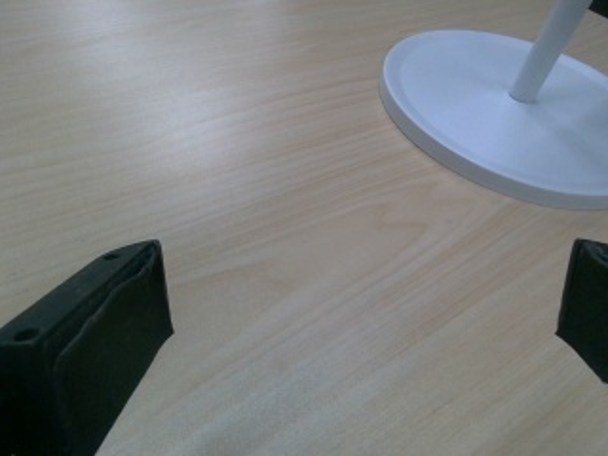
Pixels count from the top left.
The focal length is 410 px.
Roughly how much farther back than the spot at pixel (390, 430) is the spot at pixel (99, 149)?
3.3 inches
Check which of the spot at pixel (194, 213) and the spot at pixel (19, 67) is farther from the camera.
The spot at pixel (19, 67)
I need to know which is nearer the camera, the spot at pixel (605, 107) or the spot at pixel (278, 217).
The spot at pixel (278, 217)
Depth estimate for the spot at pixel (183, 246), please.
7.7 inches
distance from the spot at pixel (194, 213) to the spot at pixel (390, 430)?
5.2 inches
